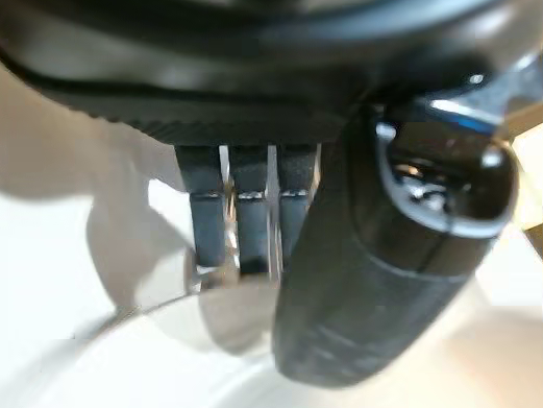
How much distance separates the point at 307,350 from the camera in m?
0.074

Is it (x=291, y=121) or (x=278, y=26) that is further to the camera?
(x=291, y=121)

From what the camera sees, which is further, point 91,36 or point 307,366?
point 307,366

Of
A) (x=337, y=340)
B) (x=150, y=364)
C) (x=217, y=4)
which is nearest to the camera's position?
(x=217, y=4)

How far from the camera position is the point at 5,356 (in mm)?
123

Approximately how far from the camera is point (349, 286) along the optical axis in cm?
5.9

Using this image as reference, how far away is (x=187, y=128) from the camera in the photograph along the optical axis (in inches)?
2.93

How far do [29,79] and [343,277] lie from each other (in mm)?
65

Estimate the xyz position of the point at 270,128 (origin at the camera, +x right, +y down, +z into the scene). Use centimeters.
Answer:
(0.0, -1.7, 7.4)

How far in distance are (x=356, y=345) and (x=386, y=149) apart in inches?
1.70

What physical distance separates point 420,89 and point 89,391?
14.0 cm

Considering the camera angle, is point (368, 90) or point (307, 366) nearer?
point (368, 90)

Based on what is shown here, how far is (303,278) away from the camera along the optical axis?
6.8cm

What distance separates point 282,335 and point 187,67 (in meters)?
0.064

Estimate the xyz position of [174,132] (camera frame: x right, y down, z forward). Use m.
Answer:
(-0.023, -0.017, 0.078)

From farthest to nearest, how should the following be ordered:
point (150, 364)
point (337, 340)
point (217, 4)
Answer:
point (150, 364) → point (337, 340) → point (217, 4)

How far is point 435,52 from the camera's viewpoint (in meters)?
0.046

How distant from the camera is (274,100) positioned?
0.192 ft

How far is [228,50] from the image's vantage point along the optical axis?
4.9 centimetres

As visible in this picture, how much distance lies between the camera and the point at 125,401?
0.119 m

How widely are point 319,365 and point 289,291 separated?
0.021m

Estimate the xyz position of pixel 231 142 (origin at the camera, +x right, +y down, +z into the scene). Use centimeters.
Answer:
(-1.1, -1.6, 8.8)
